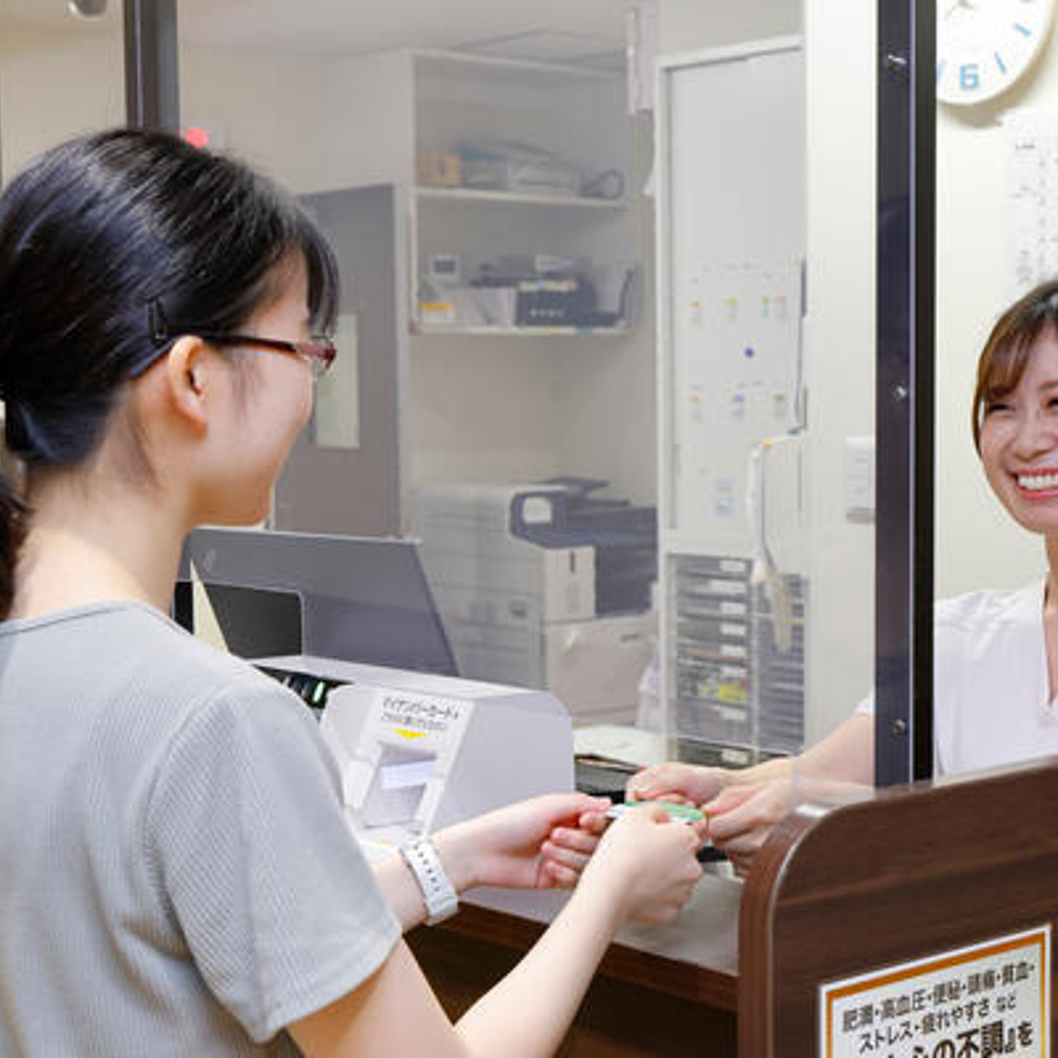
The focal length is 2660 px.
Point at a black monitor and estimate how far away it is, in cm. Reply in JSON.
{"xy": [321, 596], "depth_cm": 251.1}
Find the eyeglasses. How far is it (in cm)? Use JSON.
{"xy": [300, 350], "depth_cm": 172.5}
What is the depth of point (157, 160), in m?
1.692
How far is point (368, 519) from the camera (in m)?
2.576
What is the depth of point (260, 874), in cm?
159.2
